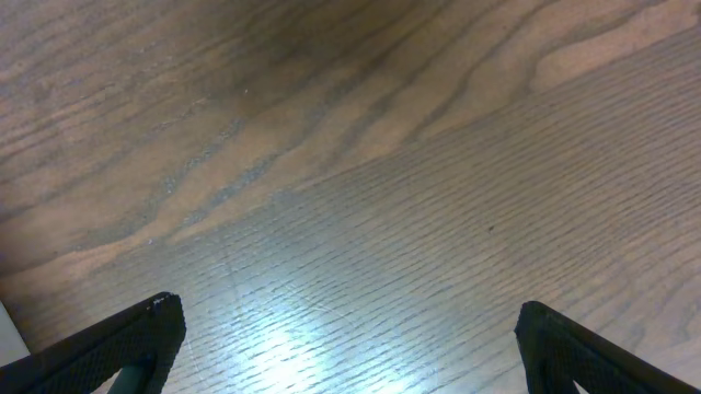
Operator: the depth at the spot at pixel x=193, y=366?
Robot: 208 millimeters.
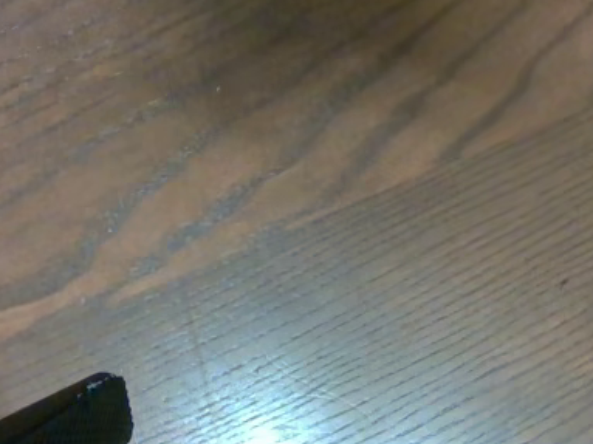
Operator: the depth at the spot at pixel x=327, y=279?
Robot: 202 millimeters.
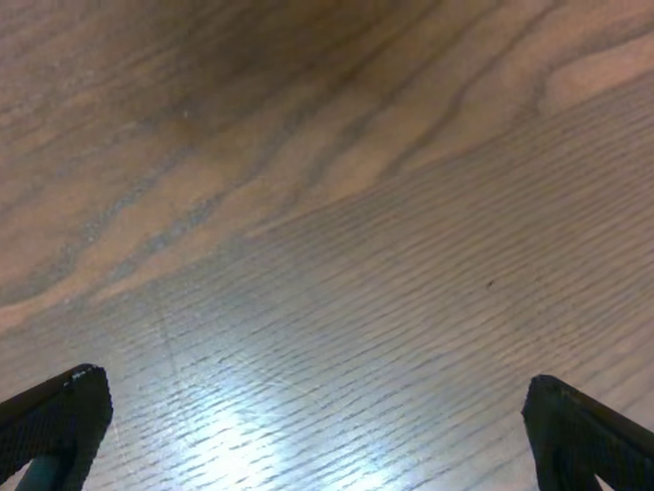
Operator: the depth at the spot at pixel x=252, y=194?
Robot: 197 millimeters.
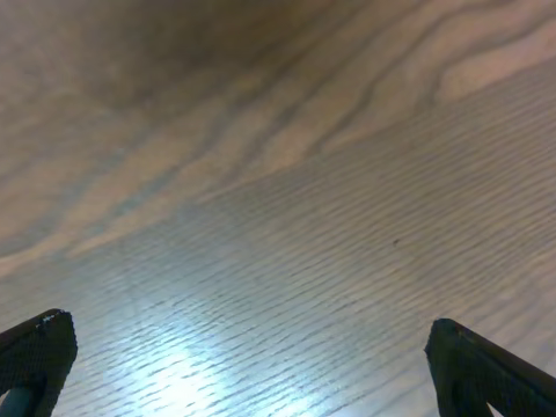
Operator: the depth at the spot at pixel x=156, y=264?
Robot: 205 millimeters.
